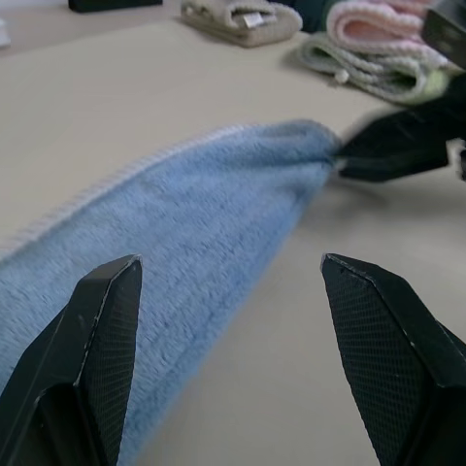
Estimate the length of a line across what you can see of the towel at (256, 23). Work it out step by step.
Actual size: about 16.9 cm
Opposite edges: (187, 23), (302, 23)
Size in pixels = 302 - 187 = 115 px
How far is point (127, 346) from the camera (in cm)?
8.4
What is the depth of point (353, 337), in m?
0.086
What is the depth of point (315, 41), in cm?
45.6
